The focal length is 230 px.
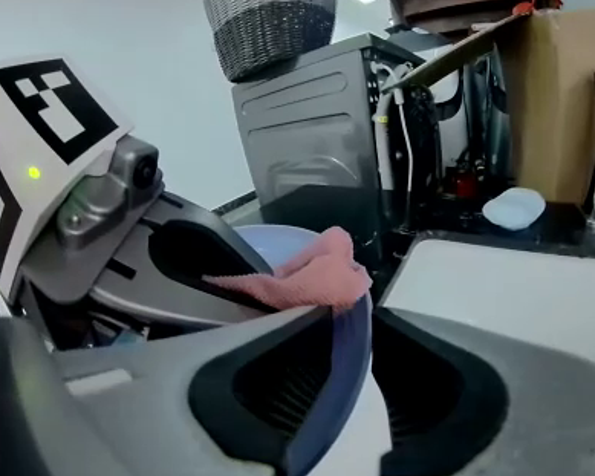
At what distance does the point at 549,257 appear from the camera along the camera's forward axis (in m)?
0.15

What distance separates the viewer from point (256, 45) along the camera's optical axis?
1.496 ft

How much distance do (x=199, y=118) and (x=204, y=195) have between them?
64.6cm

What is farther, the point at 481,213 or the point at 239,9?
the point at 239,9

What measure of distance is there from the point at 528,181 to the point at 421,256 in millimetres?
270

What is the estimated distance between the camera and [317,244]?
15.1 centimetres

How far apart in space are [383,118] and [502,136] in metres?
0.92

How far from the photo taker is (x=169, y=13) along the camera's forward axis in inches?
50.93

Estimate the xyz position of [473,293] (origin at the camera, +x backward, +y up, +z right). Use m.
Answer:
(-0.170, -0.056, 0.151)

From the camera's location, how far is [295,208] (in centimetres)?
38.7

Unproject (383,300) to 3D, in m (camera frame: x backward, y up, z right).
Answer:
(-0.194, -0.057, 0.072)

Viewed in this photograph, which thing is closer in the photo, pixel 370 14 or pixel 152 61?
pixel 152 61

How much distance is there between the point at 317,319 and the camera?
10.4cm

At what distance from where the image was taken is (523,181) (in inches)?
10.98

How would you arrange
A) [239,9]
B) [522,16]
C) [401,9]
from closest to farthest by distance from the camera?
[522,16] → [239,9] → [401,9]

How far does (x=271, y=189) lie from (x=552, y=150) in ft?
2.46

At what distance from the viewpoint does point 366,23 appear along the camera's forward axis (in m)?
2.14

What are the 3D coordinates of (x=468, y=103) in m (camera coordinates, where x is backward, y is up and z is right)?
(-1.095, 0.874, 1.109)

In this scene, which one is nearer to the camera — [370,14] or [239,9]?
[239,9]

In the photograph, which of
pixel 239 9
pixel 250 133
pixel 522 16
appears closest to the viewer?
pixel 522 16

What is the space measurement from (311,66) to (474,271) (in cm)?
53.7

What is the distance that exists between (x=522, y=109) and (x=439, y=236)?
10.86 inches

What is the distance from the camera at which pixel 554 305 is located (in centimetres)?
12.1
